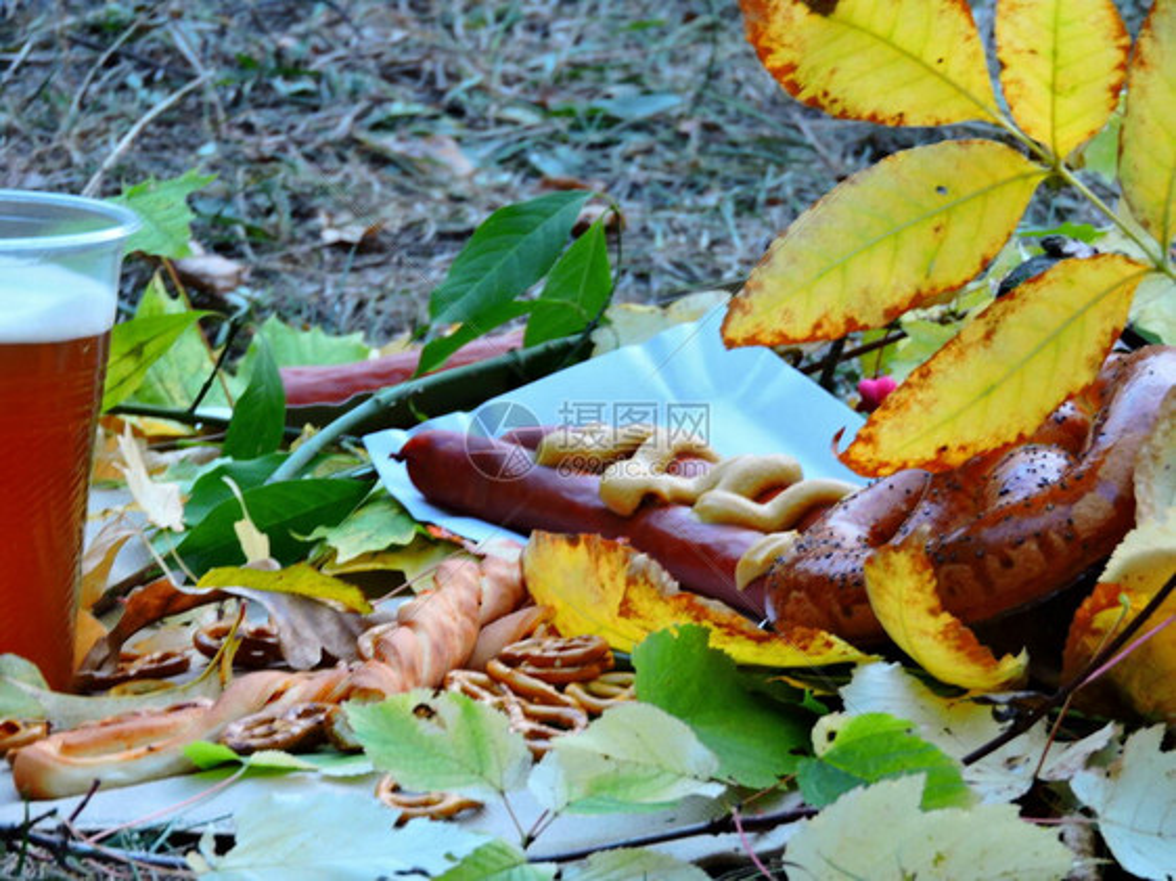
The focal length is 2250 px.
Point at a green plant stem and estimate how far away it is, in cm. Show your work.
Position in the image: (423, 386)
Edges: (268, 482), (582, 335)
Apparent size = sqrt((582 - 268)^2 + (482 - 335)^2) = 347 px
True size ≈ 16.6 cm
Distance = focal length * true size / apparent size = 2250 * 16.6 / 347 = 107.6 cm
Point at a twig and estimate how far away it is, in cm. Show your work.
Position in the image: (687, 833)
Edges: (530, 861), (815, 810)
Apparent size = sqrt((815 - 530)^2 + (861 - 810)^2) = 290 px
True size ≈ 8.3 cm
Distance = focal length * true size / apparent size = 2250 * 8.3 / 290 = 64.4 cm
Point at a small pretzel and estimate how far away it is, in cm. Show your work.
Position in the image: (279, 729)
Edges: (220, 741), (325, 720)
Apparent size = sqrt((325 - 220)^2 + (741 - 720)^2) = 107 px
True size ≈ 3.5 cm
Distance = focal length * true size / apparent size = 2250 * 3.5 / 107 = 73.6 cm
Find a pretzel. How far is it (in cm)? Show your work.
Position in the image: (559, 658)
Edges: (499, 658), (612, 658)
Apparent size = 612 - 499 = 113 px
True size ≈ 4.0 cm
Distance = focal length * true size / apparent size = 2250 * 4.0 / 113 = 79.6 cm
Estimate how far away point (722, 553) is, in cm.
86.3
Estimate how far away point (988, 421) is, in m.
0.62
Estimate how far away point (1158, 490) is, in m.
0.69
